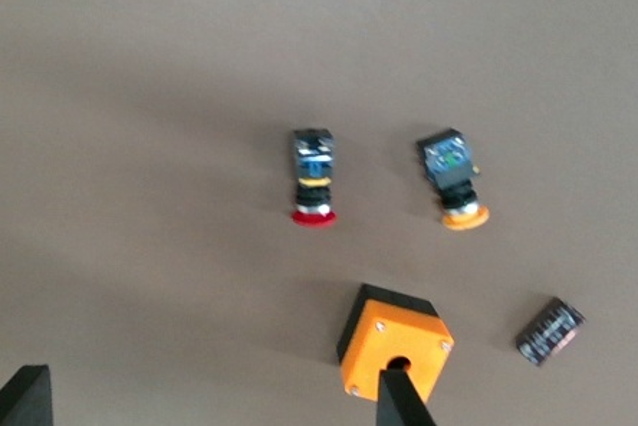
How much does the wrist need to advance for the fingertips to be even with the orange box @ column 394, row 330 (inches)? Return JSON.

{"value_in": 11.4}

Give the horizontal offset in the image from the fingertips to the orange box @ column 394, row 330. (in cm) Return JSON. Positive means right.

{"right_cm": 12.9}

